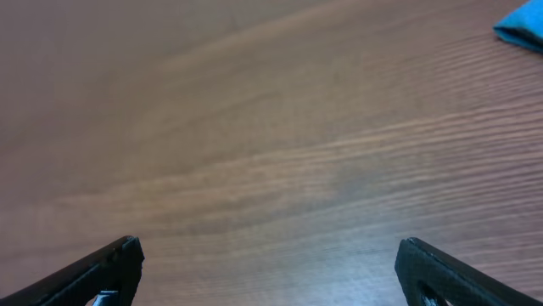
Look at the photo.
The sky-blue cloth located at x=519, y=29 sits 37.4 cm from the gripper's fingertips.
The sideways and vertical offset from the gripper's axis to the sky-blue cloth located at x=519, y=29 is 26.8 cm right and 6.9 cm up.
